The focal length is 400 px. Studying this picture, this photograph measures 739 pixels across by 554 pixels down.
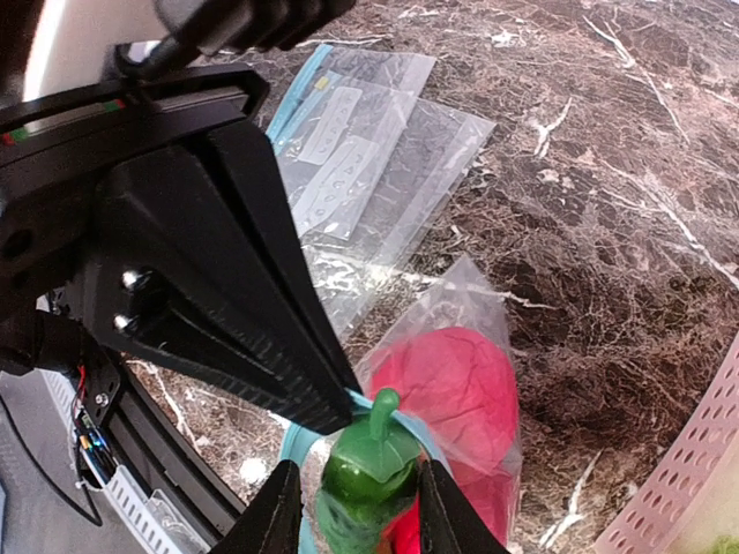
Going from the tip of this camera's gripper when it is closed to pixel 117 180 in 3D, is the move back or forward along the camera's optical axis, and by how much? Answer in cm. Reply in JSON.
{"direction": "back", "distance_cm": 3.1}

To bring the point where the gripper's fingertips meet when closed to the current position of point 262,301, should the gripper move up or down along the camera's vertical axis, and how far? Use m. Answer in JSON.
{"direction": "up", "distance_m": 0.047}

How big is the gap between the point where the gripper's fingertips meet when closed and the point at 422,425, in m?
0.023

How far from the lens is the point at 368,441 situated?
9.2 centimetres

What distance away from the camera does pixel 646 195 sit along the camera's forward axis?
23.0 cm

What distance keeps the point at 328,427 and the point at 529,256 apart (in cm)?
20.1

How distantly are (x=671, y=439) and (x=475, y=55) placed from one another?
34.5 cm

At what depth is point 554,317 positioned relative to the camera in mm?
232

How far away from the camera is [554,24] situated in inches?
11.70

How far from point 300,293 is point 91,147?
5.7 centimetres

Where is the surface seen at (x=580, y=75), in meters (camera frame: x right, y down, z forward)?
(0.191, -0.174, 0.274)

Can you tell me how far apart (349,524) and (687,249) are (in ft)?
0.894

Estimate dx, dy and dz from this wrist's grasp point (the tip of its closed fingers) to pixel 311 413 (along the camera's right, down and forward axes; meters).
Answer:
(-0.012, -0.017, 0.003)

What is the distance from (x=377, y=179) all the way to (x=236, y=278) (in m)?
0.240

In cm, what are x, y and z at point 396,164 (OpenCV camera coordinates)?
(3.0, -8.9, 30.1)

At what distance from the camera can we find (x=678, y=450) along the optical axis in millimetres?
163

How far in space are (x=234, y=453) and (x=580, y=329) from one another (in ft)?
0.862

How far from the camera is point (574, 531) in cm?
18.5

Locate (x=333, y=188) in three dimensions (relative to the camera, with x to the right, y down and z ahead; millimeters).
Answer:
(-21, -72, 314)

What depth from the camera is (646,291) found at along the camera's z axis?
0.214m

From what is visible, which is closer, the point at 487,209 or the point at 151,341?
the point at 151,341

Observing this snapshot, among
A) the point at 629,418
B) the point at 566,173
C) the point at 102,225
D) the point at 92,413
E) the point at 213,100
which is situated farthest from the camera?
the point at 92,413

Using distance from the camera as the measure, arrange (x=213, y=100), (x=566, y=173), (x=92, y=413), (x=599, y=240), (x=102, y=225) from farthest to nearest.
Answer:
1. (x=92, y=413)
2. (x=566, y=173)
3. (x=599, y=240)
4. (x=213, y=100)
5. (x=102, y=225)

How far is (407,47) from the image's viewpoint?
13.50 inches

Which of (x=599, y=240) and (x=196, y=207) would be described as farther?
(x=599, y=240)

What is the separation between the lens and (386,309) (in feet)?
0.891

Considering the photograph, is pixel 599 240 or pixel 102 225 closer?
pixel 102 225
